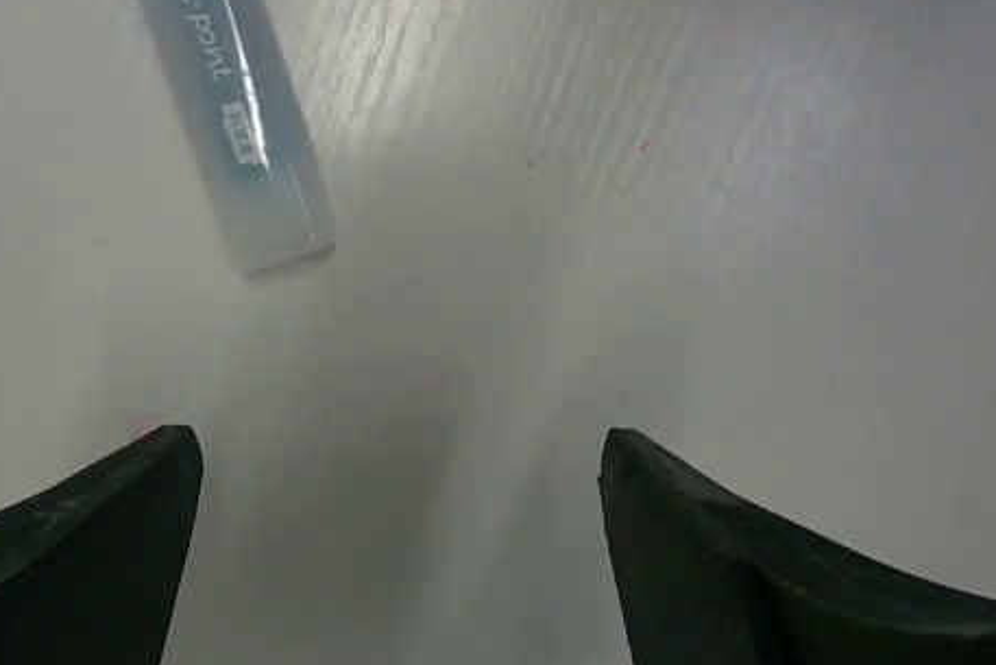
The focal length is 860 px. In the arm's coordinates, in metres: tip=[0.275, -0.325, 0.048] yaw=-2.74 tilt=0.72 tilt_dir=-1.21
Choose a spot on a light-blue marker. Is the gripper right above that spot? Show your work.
Light-blue marker: at (223, 66)
Where the gripper would land: (396, 386)
Gap right in the image: about -0.036 m
Gap up in the image: about 0.071 m
Image right, in the arm's axes = (cos(yaw), sin(yaw)) = (cos(-2.74), sin(-2.74)) = (-0.920, -0.391)
Image up, in the arm's axes = (-sin(yaw), cos(yaw)) = (0.391, -0.920)
Move = gap right * image right + gap up * image up = -0.036 * (-0.920, -0.391) + 0.071 * (0.391, -0.920) = (0.061, -0.051) m
Goal = tip + move = (0.275, -0.325) + (0.061, -0.051) = (0.336, -0.376) m
Distance to move = sqrt(0.061^2 + (-0.051)^2) = 0.080 m
Lined up (within 0.02 m)? 0.080 >= 0.02, so no
